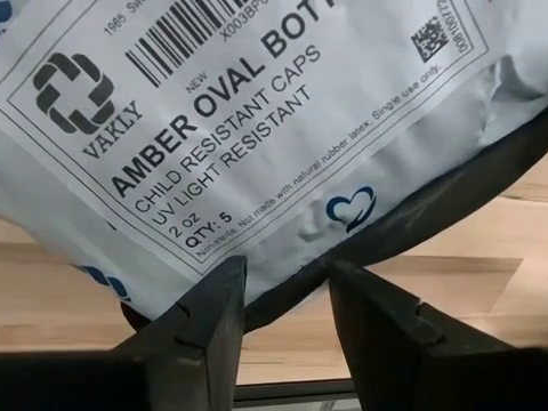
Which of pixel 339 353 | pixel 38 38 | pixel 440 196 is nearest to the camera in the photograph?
pixel 38 38

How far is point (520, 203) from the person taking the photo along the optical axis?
18.7cm

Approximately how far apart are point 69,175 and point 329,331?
15.9 centimetres

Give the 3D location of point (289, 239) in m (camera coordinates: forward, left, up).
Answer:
(0.116, -0.005, -0.011)

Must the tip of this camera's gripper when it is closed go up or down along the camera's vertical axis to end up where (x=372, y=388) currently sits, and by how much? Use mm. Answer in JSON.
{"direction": "down", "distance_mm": 19}

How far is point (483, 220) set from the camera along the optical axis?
7.39 inches

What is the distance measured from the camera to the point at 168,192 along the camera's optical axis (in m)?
0.103

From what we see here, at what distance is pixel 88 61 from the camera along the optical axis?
0.294 ft

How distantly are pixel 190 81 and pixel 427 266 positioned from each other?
156 mm

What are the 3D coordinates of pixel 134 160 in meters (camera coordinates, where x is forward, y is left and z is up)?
(0.099, 0.038, 0.012)

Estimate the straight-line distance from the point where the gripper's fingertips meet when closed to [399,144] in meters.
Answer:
0.048

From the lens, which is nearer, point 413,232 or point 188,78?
point 188,78

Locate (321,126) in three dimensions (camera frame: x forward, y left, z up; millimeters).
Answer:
(105, -13, 22)

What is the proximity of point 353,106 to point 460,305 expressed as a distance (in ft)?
0.551

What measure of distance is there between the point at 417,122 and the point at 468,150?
0.023m

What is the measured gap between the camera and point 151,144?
9.8 centimetres

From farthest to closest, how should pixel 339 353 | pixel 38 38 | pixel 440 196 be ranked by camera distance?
pixel 339 353 → pixel 440 196 → pixel 38 38

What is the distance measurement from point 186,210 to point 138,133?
25 mm

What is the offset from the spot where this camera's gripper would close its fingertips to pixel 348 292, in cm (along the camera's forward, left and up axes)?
(-2.1, -1.2, -0.2)

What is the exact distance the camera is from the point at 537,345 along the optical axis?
264 mm

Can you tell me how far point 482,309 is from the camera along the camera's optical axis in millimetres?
227

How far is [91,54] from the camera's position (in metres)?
0.089

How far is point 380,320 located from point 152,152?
0.070 meters

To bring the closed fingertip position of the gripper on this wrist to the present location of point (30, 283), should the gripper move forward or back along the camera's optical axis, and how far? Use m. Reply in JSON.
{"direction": "forward", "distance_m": 0.039}

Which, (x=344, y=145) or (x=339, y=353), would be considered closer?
(x=344, y=145)

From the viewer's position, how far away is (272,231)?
114mm
